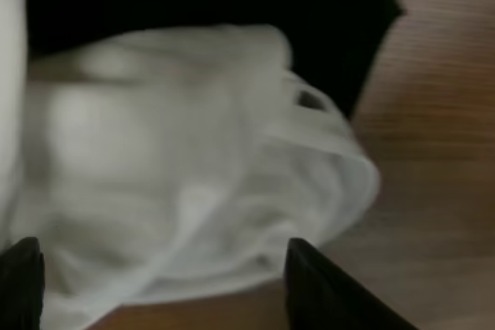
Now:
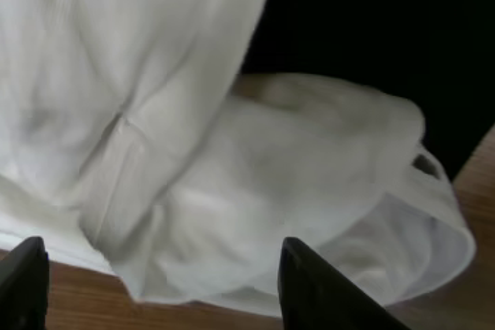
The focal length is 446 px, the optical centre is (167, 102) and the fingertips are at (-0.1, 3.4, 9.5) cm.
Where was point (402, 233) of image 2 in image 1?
[308, 175]
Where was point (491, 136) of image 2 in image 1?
[384, 52]
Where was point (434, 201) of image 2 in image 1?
[327, 137]
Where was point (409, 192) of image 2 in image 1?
[298, 132]
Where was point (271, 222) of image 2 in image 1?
[156, 211]
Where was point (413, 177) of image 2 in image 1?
[299, 116]
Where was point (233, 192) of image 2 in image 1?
[96, 195]
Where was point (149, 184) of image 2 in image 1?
out of view
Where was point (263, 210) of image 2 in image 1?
[140, 202]
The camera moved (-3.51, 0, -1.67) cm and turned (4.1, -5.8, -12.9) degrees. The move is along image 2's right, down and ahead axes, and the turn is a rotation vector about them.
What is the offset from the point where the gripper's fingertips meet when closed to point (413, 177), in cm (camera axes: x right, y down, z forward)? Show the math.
Same point in image 1: (299, 116)
Lens distortion: small
Without the rotation = (299, 116) rotated by (-4.1, 5.8, 12.9) degrees = (340, 185)
Disparity in x = 340 - 413 = -73 px
Pixels from centre = 340 - 167 = 173 px
Depth = (focal length * move right - pixels from centre * move ahead) / disparity = (446 * (-3.51) - 173 * (-1.67)) / (-73) = (-1565.46 - (-288.91)) / (-73) = -1276.55 / (-73) = 17.5 cm
Right of the camera = (x - centre x) * depth / focal length = (413 - 167) * 17.5 / 446 = 9.7 cm
Down from the camera = (y - centre y) * depth / focal length = (177 - 102) * 17.5 / 446 = 2.9 cm
Offset = (right, down, depth) - fingertips = (9.7, 2.9, 17.5) - (-0.1, 3.4, 9.5) = (9.8, -0.5, 8.0) cm
Between the fingers? no
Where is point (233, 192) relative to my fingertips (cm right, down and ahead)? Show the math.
Same point in image 1: (96, 195)
Lens distortion: small
Without the rotation = (96, 195) rotated by (-4.1, 5.8, 12.9) degrees = (118, 214)
Disparity in x = 118 - 233 = -115 px
Pixels from centre = 118 - 167 = -49 px
Depth = (focal length * move right - pixels from centre * move ahead) / disparity = (446 * (-3.51) - (-49) * (-1.67)) / (-115) = (-1565.46 - 81.83) / (-115) = -1647.29 / (-115) = 14.3 cm
Right of the camera = (x - centre x) * depth / focal length = (233 - 167) * 14.3 / 446 = 2.1 cm
Down from the camera = (y - centre y) * depth / focal length = (192 - 102) * 14.3 / 446 = 2.9 cm
Offset = (right, down, depth) - fingertips = (2.1, 2.9, 14.3) - (-0.1, 3.4, 9.5) = (2.2, -0.5, 4.8) cm
Between the fingers? no
